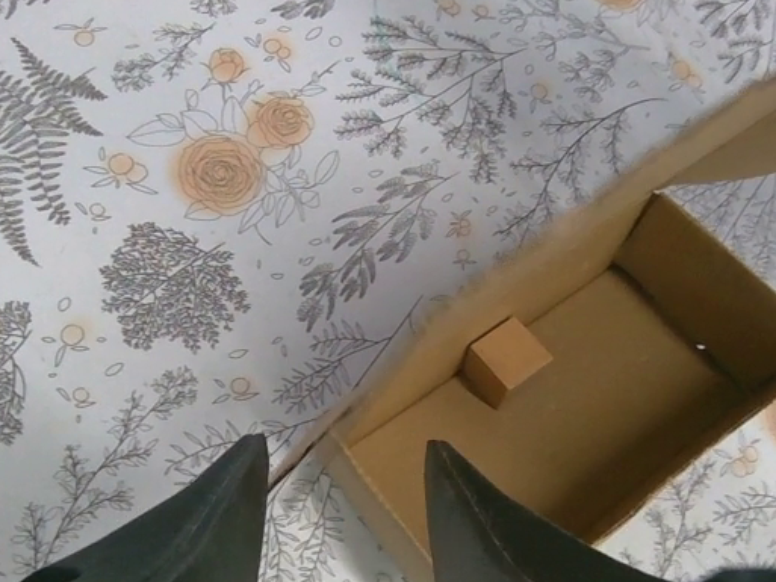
With pixel columns counted from the left edge, is the centre column minus the box seen at (678, 345)'s column negative or positive?
A: positive
B: negative
-> B
Turn this picture through a full turn: is the small wooden block seen at (509, 354) then on the right or left of it?
A: left
B: right
-> B
